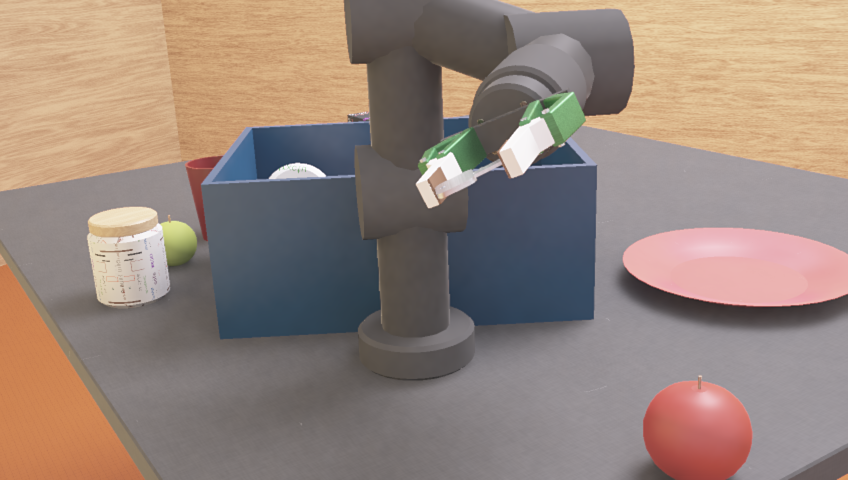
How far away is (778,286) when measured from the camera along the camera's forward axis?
1013 mm

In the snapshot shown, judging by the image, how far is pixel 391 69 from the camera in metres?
0.767

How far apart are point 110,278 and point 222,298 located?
177mm

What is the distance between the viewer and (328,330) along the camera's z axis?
0.948 metres

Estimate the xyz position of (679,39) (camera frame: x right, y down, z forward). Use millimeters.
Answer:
(907, -712, 3162)

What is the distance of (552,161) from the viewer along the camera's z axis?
111.3cm

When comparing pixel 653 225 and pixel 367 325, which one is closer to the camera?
pixel 367 325

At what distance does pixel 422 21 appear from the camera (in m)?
0.743

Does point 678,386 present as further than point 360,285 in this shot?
No

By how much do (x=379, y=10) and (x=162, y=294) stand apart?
0.493 metres

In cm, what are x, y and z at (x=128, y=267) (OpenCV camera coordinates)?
(-33.9, 3.2, 102.1)

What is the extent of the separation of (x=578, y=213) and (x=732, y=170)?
2.365ft

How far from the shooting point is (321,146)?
118.1 cm

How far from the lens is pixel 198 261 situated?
3.905ft

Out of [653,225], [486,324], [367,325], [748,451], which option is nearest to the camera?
[748,451]

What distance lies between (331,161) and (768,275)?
0.566m

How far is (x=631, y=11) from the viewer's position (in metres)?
3.214

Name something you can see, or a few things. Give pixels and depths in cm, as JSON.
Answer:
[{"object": "plate", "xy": [740, 267], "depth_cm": 107.5}]
